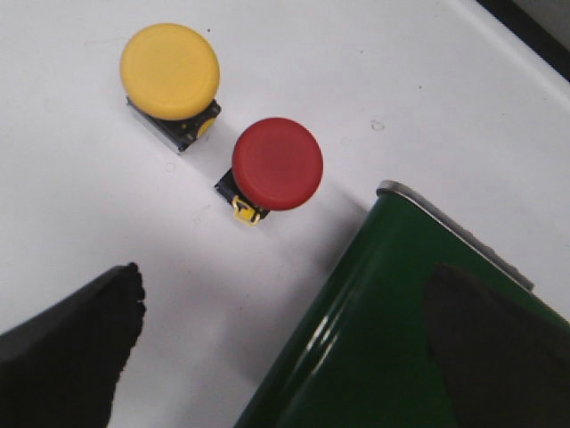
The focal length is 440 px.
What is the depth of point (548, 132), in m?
0.301
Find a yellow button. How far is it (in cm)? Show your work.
Pixel: (169, 62)
Edge pixels: (121, 71), (219, 71)
Span in the image = 219 - 121 = 98 px
Real span ≈ 3.7 cm
Depth = focal length * real span / span in the image = 440 * 3.7 / 98 = 16.6 cm
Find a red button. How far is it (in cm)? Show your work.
Pixel: (278, 158)
Edge pixels: (277, 118), (277, 209)
Span in the image = 209 - 118 = 91 px
Real span ≈ 3.8 cm
Depth = focal length * real span / span in the image = 440 * 3.8 / 91 = 18.4 cm
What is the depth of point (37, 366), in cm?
7.0
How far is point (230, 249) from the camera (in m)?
0.243
